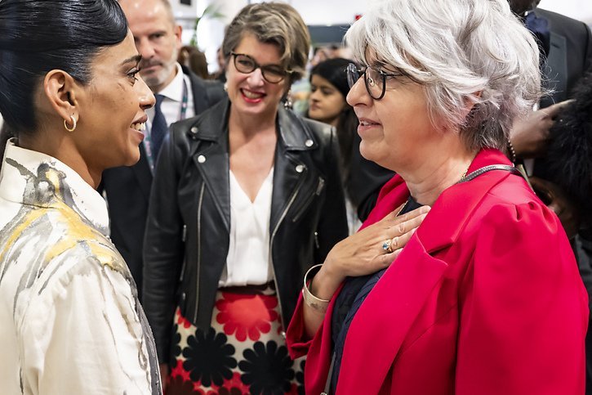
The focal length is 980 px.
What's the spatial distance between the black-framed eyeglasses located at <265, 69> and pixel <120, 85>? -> 0.65 meters
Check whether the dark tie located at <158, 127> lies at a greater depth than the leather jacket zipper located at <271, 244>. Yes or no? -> Yes
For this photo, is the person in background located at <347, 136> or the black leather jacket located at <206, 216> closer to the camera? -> The black leather jacket
